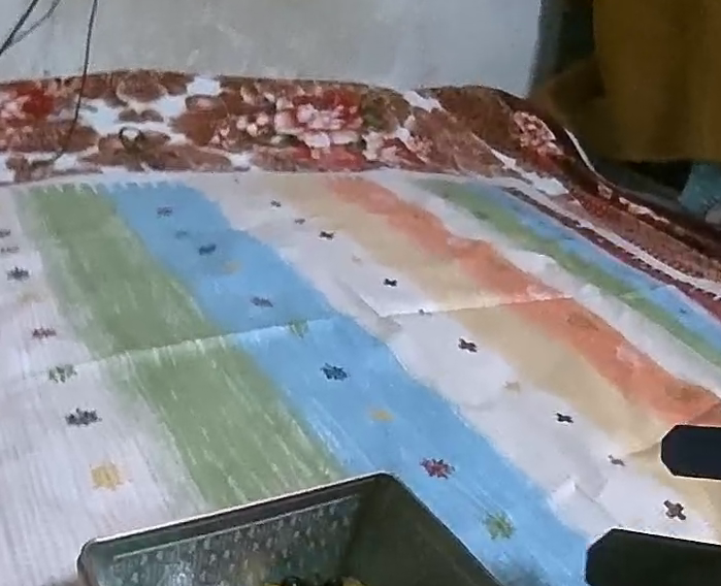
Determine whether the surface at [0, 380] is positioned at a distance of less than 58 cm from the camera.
yes
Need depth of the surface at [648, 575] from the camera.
12.4 cm
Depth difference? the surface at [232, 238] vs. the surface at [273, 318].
14.4 cm
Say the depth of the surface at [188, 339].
46.9 cm
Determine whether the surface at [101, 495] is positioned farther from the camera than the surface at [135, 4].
no
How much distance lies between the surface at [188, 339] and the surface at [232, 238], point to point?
22.1 cm
